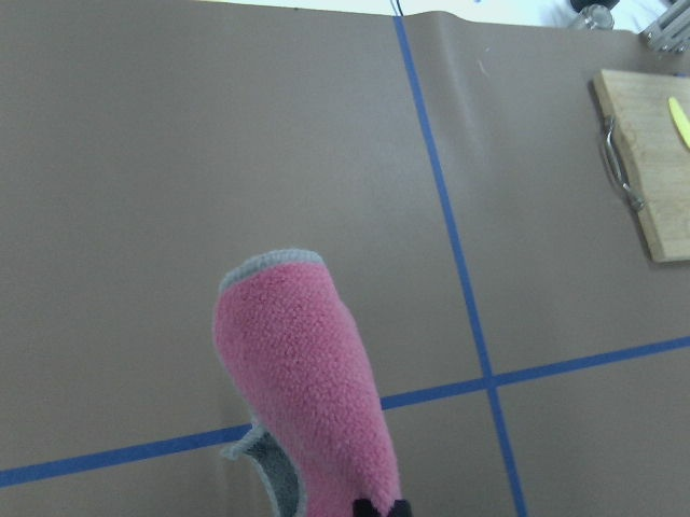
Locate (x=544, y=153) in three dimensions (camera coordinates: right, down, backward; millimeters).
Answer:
(220, -119, -554)

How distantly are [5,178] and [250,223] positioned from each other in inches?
7.37

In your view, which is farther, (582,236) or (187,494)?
(582,236)

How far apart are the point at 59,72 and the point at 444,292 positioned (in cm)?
38.4

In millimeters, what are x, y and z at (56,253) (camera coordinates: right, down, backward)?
(-216, -6, -375)

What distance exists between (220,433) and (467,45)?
19.02 inches

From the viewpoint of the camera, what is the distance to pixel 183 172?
42.5 cm

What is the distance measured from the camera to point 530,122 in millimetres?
563

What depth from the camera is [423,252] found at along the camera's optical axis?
46.8cm

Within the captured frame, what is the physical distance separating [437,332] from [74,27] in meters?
0.418

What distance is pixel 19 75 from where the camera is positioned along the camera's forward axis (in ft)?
1.348

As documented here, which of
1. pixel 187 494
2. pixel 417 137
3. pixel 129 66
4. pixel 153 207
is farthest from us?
pixel 417 137

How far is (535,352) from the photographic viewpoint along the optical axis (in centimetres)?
46.9

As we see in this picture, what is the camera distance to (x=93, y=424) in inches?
13.63

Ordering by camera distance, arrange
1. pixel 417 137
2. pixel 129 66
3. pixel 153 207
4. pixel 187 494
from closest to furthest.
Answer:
pixel 187 494 < pixel 153 207 < pixel 129 66 < pixel 417 137

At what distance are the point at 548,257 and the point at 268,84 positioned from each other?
0.326m

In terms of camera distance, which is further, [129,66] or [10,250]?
[129,66]

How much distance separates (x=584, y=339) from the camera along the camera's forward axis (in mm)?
490

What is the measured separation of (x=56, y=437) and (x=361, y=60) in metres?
0.432

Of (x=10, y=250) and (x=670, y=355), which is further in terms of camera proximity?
(x=670, y=355)

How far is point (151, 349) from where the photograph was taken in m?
0.373

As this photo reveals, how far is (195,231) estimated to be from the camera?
0.411 meters

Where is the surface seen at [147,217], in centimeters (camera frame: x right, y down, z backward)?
(-16.0, -3.6, -40.3)
